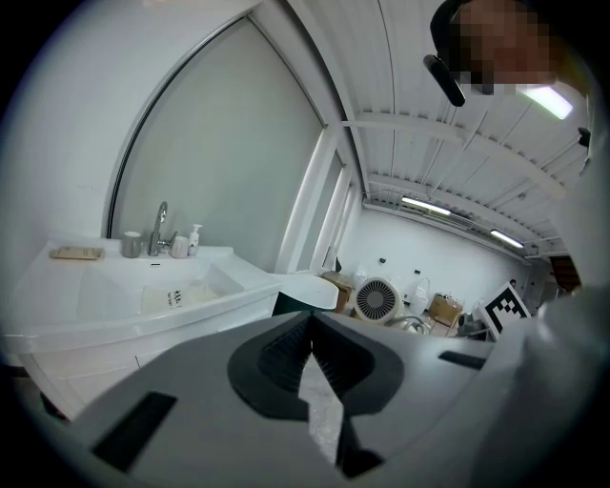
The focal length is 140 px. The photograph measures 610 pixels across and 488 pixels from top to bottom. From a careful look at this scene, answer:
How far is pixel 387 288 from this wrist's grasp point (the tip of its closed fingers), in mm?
128

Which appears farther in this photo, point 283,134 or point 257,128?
point 283,134

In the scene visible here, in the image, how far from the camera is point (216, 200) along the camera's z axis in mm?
890

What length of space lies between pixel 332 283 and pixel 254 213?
143.8 centimetres

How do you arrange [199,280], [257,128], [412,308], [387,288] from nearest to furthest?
[387,288]
[199,280]
[257,128]
[412,308]

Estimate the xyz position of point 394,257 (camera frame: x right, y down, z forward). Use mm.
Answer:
(2637, 497, 4106)

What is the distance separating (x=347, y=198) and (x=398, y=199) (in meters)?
1.778

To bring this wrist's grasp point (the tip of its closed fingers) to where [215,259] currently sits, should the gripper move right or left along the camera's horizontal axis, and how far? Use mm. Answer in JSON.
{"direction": "left", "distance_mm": 585}

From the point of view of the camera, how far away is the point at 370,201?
172.78 inches

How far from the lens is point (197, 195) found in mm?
760

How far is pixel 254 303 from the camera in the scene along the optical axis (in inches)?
23.41

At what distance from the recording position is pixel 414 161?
215.2cm

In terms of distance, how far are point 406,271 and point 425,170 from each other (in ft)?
9.806

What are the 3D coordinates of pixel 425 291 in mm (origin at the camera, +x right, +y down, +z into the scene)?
(3442, 1467, 3475)

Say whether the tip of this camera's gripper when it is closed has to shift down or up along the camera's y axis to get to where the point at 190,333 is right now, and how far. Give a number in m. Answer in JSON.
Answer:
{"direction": "down", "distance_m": 0.234}

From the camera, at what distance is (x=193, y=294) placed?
1.499 feet

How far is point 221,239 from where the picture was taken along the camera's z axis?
1015mm

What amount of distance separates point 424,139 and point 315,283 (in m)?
2.744

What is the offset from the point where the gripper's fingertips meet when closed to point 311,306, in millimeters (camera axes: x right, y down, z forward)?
(2, 368, 780)

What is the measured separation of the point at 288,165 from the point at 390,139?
1858 mm

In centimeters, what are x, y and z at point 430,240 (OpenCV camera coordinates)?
(375.4, -4.0, 371.2)

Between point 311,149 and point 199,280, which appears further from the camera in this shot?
point 311,149

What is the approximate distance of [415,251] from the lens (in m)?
3.884

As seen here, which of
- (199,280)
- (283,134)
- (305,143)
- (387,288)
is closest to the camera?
(387,288)

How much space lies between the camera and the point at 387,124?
144.4 cm

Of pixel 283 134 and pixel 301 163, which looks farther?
pixel 301 163

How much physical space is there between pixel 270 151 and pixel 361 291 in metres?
1.378
